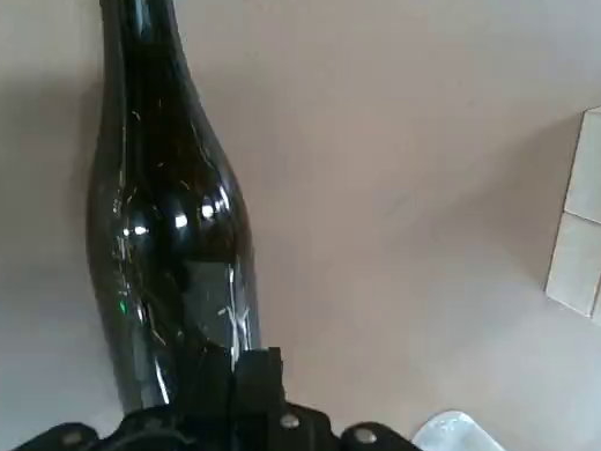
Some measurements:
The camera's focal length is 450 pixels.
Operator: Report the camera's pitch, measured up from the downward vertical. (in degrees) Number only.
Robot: 36
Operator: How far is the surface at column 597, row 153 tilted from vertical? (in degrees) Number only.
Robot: 0
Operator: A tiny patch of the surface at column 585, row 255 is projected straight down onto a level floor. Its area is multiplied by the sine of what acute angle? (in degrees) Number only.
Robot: 1
